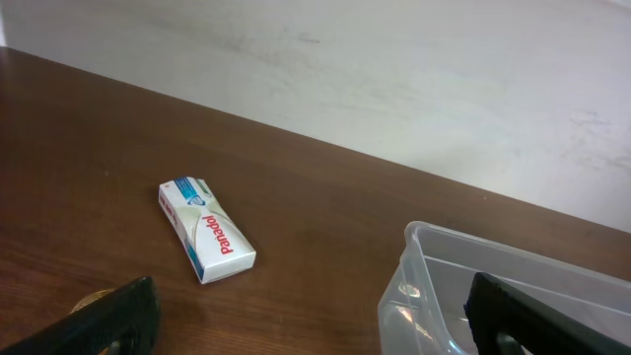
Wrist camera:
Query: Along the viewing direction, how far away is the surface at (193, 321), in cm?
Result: 24.9 cm.
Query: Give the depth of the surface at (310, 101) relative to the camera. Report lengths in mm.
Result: 590 mm.
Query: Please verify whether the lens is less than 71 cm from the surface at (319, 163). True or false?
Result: True.
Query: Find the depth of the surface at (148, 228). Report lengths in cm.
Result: 31.5 cm.
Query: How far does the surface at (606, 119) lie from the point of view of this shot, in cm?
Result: 59.0 cm.
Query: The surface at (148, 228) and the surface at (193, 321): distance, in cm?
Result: 11.5 cm.
